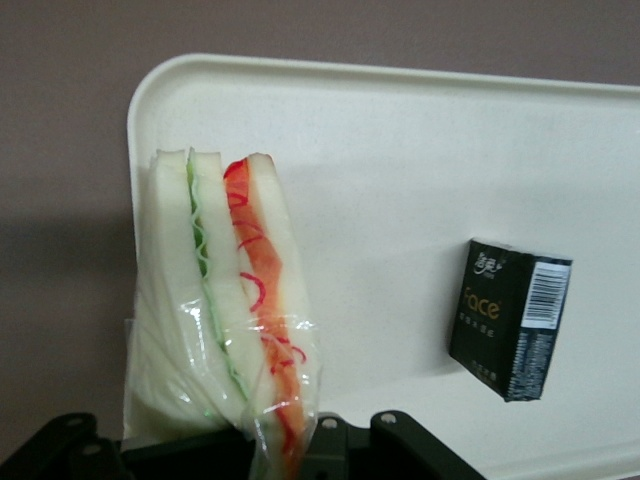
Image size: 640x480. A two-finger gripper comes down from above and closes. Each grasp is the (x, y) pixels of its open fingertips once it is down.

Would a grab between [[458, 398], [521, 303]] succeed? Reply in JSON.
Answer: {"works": false, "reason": "finger_hits_object"}

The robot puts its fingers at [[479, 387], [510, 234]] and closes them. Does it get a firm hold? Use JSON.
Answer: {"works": true}

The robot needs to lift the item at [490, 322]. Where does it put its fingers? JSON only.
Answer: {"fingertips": [[478, 386], [517, 235]]}

